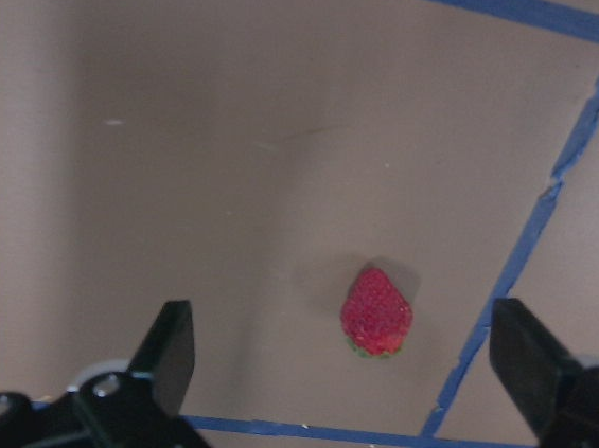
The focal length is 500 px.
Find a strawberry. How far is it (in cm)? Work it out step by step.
Position in the image: (376, 316)
Opposite edges: (359, 353), (391, 283)
Size in pixels = √((391 - 359)² + (353 - 283)²) = 77 px
Actual size ≈ 3.3 cm
Distance from the camera = focal length × actual size / size in pixels = 500 × 3.3 / 77 = 21.4 cm
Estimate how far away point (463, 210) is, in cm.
22.3
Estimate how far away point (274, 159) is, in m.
0.21
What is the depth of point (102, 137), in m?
0.20
